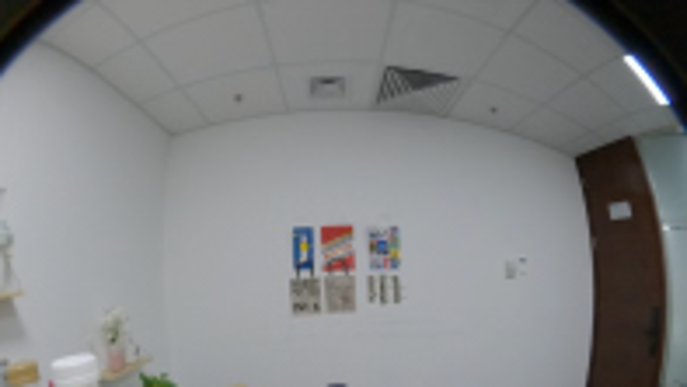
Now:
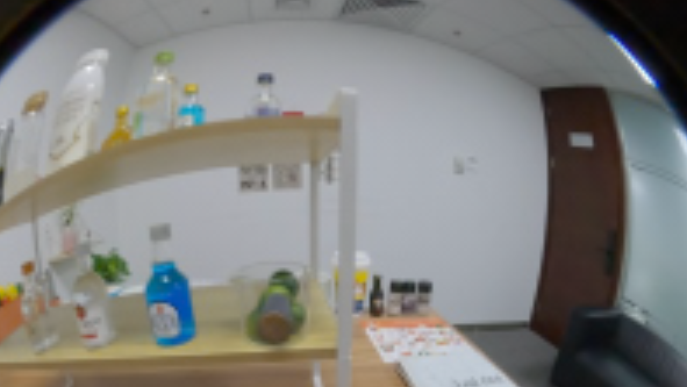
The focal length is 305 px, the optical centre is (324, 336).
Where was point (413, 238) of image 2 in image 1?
[467, 354]
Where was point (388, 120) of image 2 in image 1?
[438, 229]
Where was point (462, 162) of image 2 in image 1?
[513, 266]
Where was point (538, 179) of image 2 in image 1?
[584, 265]
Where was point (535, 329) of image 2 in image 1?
out of view
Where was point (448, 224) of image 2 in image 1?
[501, 335]
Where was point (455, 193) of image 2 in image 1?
[507, 301]
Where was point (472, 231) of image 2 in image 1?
[525, 338]
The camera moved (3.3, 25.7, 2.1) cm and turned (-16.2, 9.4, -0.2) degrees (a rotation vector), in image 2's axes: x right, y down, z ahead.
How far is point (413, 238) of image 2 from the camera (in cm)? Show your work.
In image 1: (467, 354)
Lens distortion: too large to triangulate
Depth ≈ 203.3 cm
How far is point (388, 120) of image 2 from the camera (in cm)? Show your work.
In image 1: (438, 229)
Lens distortion: too large to triangulate
Depth ≈ 164.1 cm
